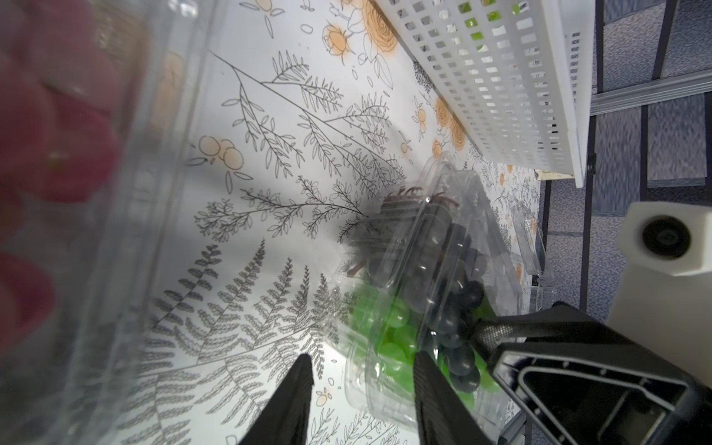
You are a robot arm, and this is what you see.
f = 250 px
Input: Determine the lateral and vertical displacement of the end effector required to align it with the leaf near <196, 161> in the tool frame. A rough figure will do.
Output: Shift 70 millimetres left and 61 millimetres up.
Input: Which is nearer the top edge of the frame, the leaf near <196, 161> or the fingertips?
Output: The leaf near <196, 161> is nearer the top of the frame than the fingertips.
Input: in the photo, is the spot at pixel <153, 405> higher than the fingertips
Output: No.
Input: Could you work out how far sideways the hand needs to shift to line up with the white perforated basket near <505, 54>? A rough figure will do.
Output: Best guess: 96 millimetres right.
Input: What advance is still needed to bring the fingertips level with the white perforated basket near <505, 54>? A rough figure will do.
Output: Close to 130 millimetres.
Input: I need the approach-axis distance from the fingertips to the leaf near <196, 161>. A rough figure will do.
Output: Estimated 44 millimetres.
